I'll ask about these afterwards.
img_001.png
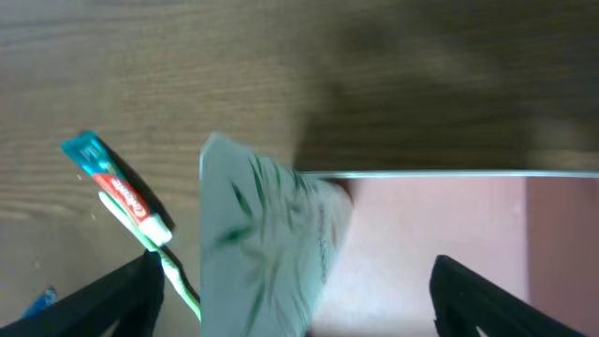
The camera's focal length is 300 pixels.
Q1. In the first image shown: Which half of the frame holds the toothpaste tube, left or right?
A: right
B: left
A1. B

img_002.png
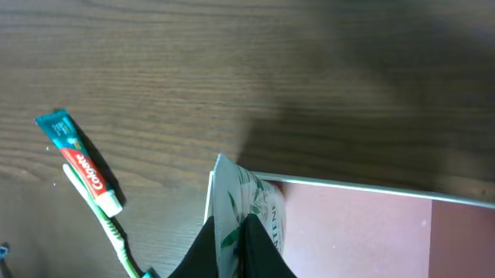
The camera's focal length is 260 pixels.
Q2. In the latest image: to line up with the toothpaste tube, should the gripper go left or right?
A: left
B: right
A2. A

